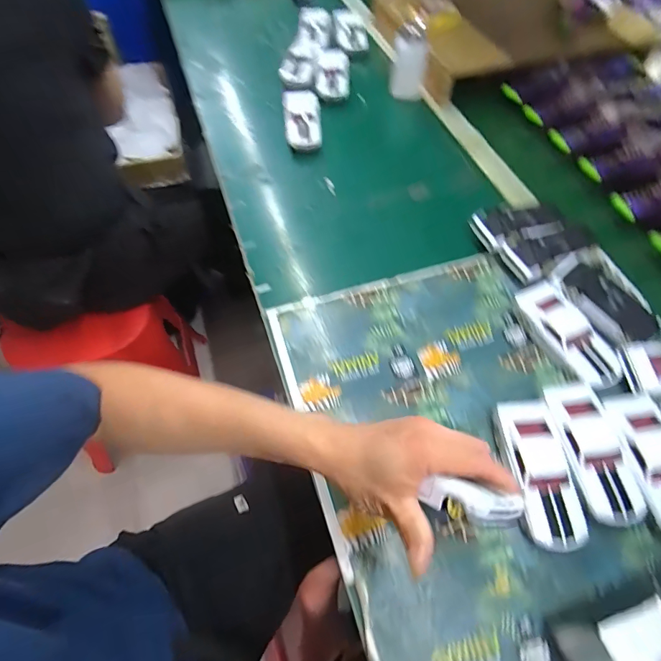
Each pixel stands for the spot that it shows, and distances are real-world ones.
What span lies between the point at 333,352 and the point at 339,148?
38.3 centimetres

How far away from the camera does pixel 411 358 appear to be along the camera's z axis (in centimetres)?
47.5

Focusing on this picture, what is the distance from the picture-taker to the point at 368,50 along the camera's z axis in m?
0.853

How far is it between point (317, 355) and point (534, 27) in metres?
0.869

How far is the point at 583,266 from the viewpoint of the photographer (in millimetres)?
507

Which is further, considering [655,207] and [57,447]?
[655,207]

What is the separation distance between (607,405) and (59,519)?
4.144 feet

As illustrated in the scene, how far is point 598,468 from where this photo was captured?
0.382m

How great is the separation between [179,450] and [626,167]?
73.9 centimetres

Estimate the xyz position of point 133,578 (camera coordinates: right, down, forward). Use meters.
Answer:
(-0.223, 0.281, 0.432)

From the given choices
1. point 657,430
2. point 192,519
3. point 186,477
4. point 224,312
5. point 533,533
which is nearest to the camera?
point 533,533

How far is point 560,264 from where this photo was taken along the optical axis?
0.504 m

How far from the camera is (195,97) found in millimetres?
780

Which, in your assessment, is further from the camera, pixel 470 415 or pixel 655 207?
pixel 655 207

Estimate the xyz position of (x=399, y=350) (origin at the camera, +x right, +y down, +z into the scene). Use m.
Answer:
(0.081, 0.025, 0.480)

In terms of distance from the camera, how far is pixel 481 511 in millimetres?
264

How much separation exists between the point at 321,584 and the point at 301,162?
75.7cm

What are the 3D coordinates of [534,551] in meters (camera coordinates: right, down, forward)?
(0.186, 0.202, 0.360)

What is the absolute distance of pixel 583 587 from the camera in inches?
13.51

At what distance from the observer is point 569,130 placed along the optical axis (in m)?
0.684

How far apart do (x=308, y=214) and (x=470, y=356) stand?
12.79 inches

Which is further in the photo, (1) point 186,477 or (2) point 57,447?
(1) point 186,477

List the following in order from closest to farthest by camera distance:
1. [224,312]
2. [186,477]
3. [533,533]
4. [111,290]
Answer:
[533,533] < [111,290] < [186,477] < [224,312]
